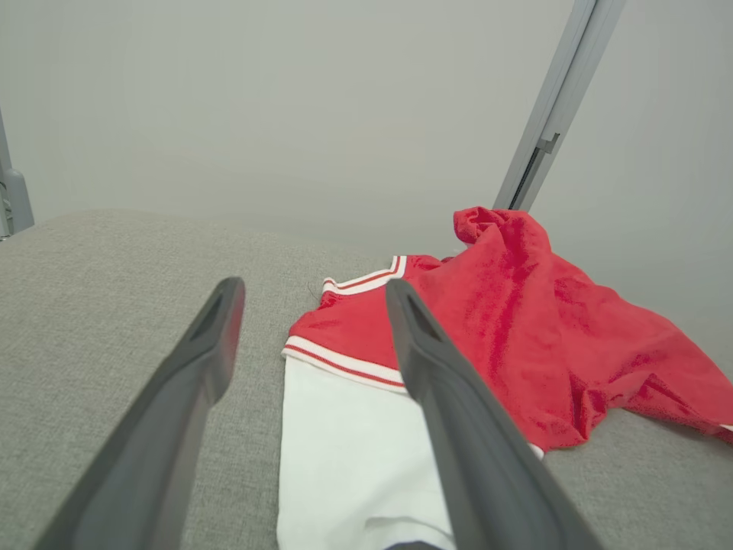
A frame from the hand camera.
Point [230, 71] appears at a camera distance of 614 millimeters.
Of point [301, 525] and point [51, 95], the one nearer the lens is point [301, 525].
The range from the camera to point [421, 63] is 605 millimeters.
